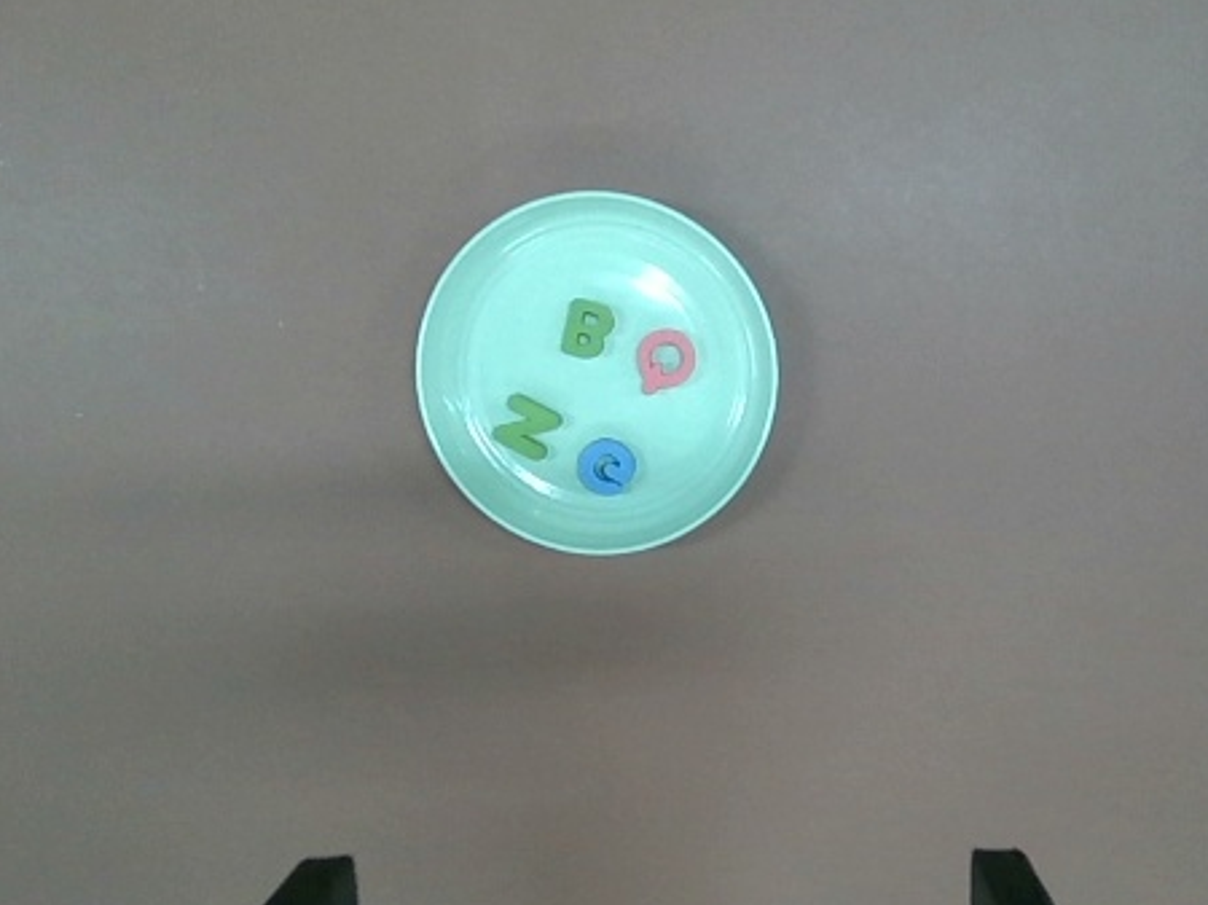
How wide does the green plate at 594,339 measure? Answer in a sentence.
Edge to edge, the green plate at 594,339 spans 198 mm.
What's the camera's distance to the green plate at 594,339? Answer in a sentence.
The green plate at 594,339 has a depth from the camera of 586 mm.
